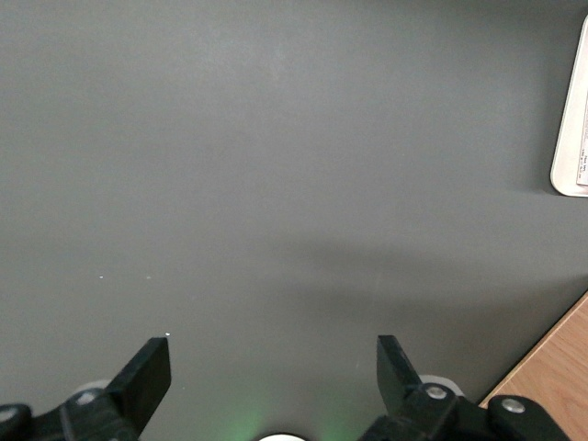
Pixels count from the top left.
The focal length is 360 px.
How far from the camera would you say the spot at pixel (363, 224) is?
Close to 56.5 cm.
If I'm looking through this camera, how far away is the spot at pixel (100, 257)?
Looks like 59.8 cm.
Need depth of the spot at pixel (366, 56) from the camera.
Roughly 50.7 cm.
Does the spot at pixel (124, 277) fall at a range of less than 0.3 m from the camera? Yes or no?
No.
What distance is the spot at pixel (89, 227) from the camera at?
58.6 cm, roughly.
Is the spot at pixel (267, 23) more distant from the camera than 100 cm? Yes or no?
No.
